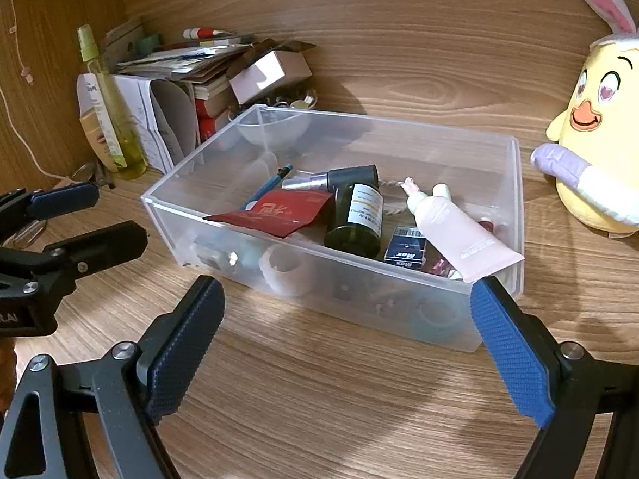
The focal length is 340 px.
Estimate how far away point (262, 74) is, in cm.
35.3
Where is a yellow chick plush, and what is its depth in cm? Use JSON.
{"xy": [624, 136], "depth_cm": 18.3}
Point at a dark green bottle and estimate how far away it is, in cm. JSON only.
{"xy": [355, 232], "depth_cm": 23.1}
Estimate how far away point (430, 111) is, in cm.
38.7
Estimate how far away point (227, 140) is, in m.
0.300
